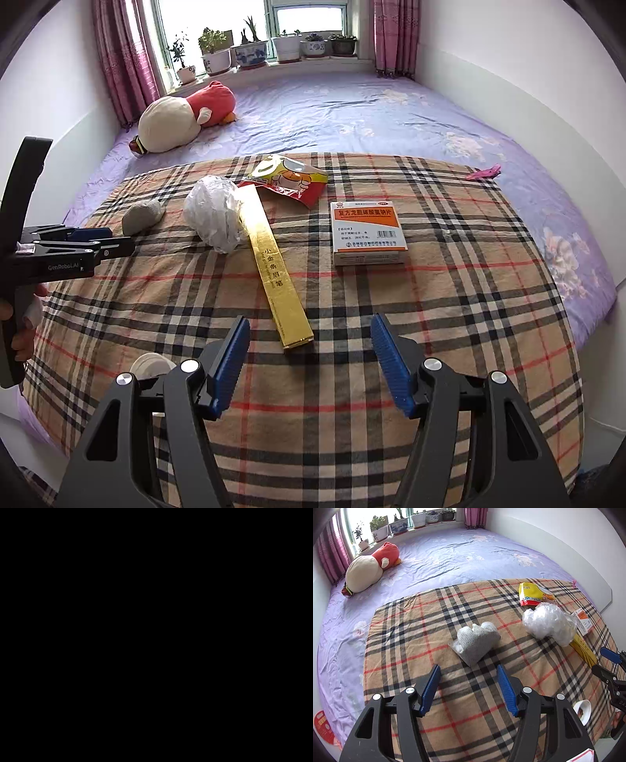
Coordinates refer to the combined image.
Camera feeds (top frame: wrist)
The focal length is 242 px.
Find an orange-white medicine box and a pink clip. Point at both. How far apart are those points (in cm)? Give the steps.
Orange-white medicine box: pixel (367, 230), depth ~ 16.0 cm
Pink clip: pixel (485, 172), depth ~ 24.4 cm
Gap in the image plane ~ 21.4 cm
Depth gap = 24.4 - 16.0 = 8.4 cm
Distance = sqrt(gap in the image plane**2 + depth gap**2) = sqrt(21.4**2 + 8.4**2) = 23.0 cm
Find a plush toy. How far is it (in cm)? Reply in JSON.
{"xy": [184, 118], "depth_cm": 78.7}
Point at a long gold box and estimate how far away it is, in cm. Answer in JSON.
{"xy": [276, 269], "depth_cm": 14.8}
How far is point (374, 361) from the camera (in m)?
0.120
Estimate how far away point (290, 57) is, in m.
1.196
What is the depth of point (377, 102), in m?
1.018
